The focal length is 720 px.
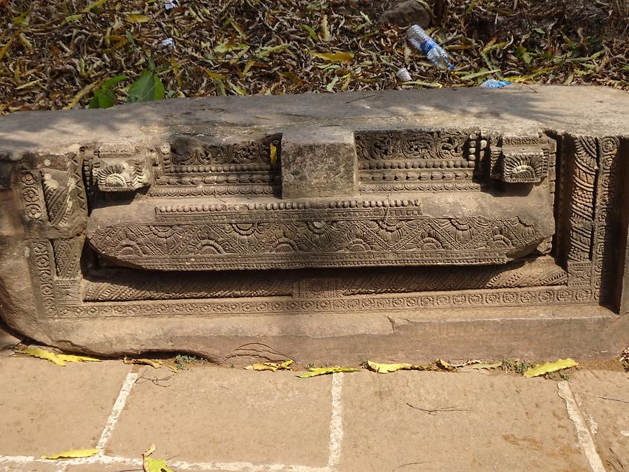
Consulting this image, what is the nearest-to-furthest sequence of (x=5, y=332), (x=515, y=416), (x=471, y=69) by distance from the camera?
(x=515, y=416) → (x=5, y=332) → (x=471, y=69)

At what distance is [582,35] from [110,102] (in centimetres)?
371

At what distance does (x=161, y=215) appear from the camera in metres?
3.39

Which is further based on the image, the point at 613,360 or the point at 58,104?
the point at 58,104

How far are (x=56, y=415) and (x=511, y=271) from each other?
2311 mm

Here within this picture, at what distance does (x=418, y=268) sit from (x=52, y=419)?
1.89 meters

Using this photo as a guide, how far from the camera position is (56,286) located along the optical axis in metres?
3.62

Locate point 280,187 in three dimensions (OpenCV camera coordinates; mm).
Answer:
(-165, -239, 3488)

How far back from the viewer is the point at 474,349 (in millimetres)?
3631

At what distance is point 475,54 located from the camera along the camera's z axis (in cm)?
571

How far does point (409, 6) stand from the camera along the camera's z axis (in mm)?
5867

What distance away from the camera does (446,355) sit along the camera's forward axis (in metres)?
3.64

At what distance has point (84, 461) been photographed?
306cm

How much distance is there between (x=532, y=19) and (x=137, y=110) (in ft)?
11.2

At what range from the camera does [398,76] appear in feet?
18.2

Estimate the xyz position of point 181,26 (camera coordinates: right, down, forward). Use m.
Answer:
(-1.13, -1.77, 6.05)

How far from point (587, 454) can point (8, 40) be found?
5451mm

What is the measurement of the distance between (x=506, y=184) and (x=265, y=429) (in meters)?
1.59

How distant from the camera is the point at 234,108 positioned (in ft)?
13.3

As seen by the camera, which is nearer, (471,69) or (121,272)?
(121,272)

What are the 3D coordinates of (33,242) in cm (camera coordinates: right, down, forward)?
(-138, 3, 350)

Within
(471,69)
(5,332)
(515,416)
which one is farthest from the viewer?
(471,69)

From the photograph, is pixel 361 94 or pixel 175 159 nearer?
pixel 175 159
